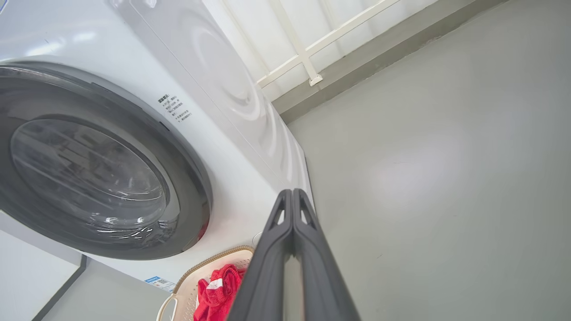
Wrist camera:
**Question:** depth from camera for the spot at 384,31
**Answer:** 111.8 cm

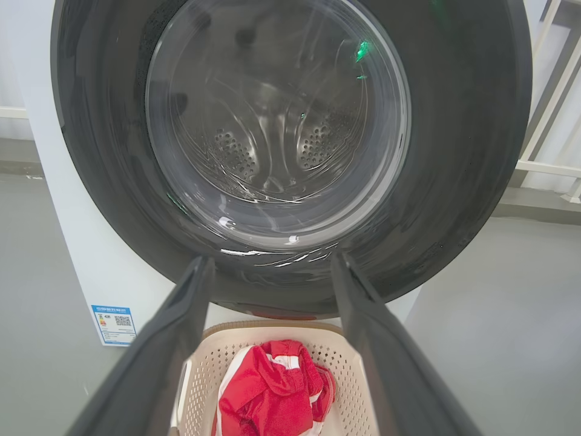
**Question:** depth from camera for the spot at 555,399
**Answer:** 59.2 cm

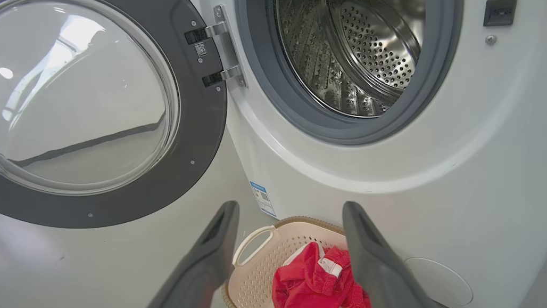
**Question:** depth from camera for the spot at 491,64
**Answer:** 22.7 cm

